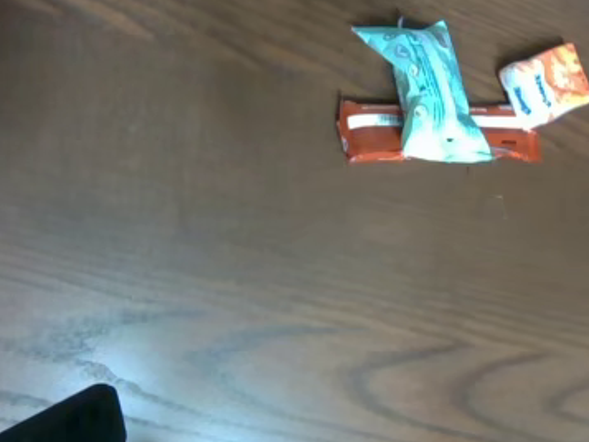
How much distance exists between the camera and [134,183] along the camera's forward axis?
1.278ft

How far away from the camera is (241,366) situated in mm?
403

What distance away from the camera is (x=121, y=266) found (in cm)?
38.9

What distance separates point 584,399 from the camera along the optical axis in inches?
18.05

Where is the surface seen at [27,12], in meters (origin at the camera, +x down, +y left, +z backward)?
(-0.136, 0.172, -0.377)

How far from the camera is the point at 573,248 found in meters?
0.46

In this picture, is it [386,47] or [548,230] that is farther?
[548,230]

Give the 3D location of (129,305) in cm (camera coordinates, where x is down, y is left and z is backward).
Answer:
(5.9, 11.2, -39.0)

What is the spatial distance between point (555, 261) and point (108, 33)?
1.307 ft

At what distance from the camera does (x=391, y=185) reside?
423 millimetres

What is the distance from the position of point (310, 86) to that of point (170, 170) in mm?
121

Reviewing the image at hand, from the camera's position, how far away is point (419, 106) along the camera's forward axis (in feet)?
1.20

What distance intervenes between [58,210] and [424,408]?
0.31 m

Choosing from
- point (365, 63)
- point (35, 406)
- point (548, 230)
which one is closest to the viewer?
point (35, 406)

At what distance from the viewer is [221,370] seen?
40.1 centimetres

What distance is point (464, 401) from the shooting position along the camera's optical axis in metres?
0.44

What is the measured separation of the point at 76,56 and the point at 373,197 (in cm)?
22.9

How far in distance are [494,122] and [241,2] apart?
21.5 cm

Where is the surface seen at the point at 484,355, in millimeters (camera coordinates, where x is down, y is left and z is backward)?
(115, -162, -439)

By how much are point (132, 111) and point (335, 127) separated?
0.473ft

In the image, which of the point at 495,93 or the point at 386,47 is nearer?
the point at 386,47

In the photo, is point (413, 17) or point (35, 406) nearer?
point (35, 406)

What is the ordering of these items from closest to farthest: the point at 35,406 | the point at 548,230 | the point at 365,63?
the point at 35,406 < the point at 365,63 < the point at 548,230
